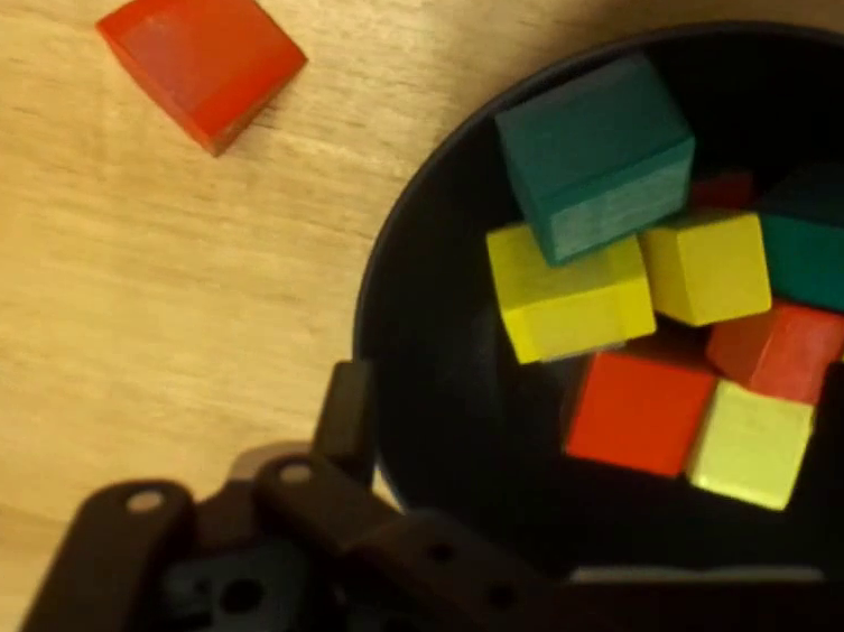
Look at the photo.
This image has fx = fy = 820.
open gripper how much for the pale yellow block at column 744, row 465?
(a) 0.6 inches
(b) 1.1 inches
(b) 1.1 inches
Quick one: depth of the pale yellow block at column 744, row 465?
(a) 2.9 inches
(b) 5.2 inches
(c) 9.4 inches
(c) 9.4 inches
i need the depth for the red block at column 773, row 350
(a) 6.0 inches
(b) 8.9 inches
(b) 8.9 inches
